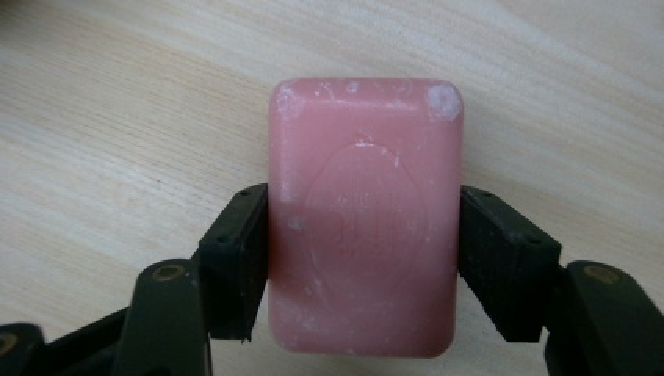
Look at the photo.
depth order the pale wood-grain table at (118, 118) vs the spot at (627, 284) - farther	pale wood-grain table at (118, 118)
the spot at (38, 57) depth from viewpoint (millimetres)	126
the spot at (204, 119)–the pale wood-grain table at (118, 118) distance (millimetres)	33
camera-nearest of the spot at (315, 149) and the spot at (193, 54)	spot at (315, 149)
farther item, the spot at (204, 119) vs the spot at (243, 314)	spot at (204, 119)
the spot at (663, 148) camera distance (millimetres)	110
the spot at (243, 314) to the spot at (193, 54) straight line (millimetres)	95
